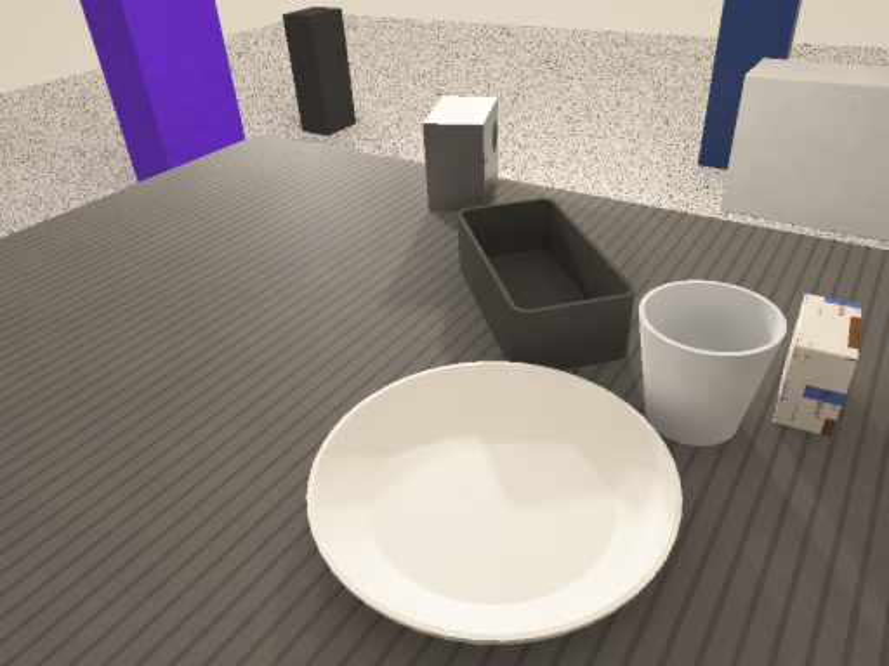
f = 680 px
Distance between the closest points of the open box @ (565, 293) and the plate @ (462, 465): 1.6 cm
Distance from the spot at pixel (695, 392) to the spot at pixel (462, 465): 13.9 cm
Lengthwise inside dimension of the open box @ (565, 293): 16.9 cm
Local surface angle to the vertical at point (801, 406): 0°
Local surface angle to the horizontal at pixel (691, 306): 81°
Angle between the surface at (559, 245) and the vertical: 1°
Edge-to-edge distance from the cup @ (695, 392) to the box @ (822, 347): 1.1 cm
